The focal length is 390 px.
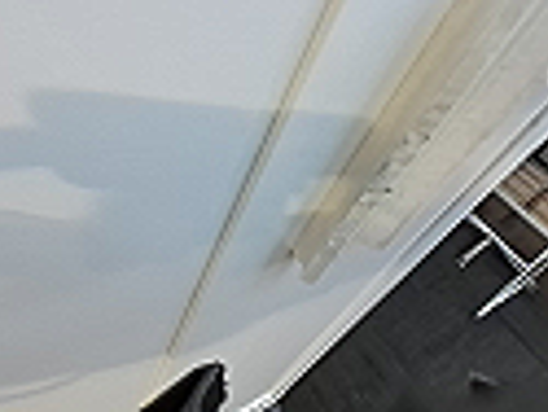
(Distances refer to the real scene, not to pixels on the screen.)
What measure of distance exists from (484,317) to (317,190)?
1802 millimetres

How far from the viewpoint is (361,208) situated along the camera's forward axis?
0.727 feet

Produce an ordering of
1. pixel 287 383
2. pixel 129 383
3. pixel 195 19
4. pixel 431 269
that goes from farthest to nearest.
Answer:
pixel 431 269 > pixel 287 383 > pixel 129 383 > pixel 195 19

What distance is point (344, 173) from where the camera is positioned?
0.238 metres

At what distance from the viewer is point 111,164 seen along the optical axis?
0.142m

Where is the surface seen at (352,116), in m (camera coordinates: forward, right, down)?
(0.200, 0.040, -0.045)

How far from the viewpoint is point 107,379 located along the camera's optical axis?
0.976ft

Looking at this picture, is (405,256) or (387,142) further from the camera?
(405,256)

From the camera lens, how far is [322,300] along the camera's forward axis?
513 millimetres

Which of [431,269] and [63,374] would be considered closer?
[63,374]

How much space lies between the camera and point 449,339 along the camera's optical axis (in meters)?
1.545

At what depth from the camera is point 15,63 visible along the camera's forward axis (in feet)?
0.325

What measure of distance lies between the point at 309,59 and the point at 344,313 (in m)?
0.595

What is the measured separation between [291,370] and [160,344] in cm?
61.5

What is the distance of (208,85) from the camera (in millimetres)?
139

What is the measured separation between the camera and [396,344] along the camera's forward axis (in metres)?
1.435

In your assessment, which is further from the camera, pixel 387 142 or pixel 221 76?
pixel 387 142

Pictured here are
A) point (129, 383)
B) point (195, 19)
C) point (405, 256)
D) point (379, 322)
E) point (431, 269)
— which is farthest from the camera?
point (431, 269)

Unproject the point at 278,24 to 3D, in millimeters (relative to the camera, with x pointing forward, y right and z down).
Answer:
(135, 2, -62)

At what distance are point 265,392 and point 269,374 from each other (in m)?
0.194

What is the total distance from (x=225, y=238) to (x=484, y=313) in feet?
6.036

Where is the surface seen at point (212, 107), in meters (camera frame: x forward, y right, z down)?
(0.148, -0.023, -0.037)

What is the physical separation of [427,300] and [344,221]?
5.284 feet
